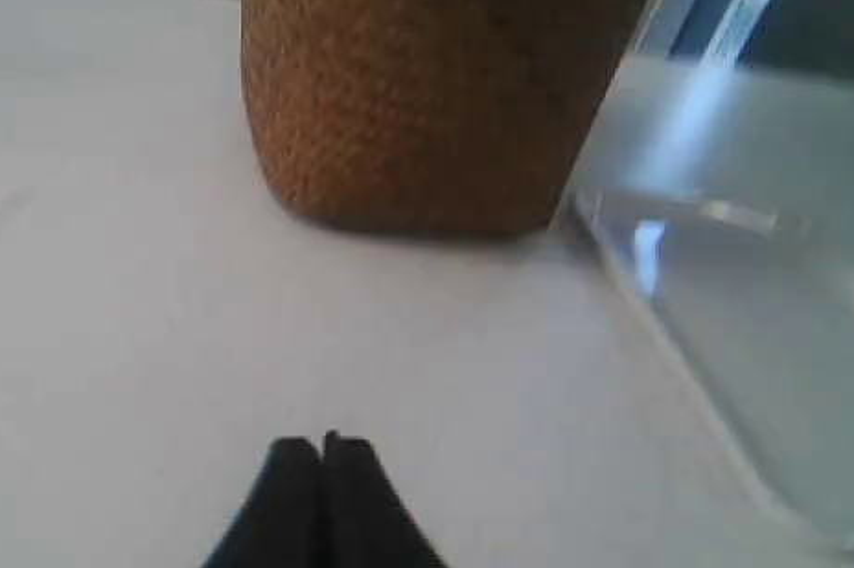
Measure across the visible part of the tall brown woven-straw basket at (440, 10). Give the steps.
True span ≈ 18.5 cm
Opposite edges: (243, 48), (624, 48)
Apparent span = 624 - 243 = 381 px
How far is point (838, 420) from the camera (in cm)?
42.8
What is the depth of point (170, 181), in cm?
47.3
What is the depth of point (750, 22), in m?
1.219
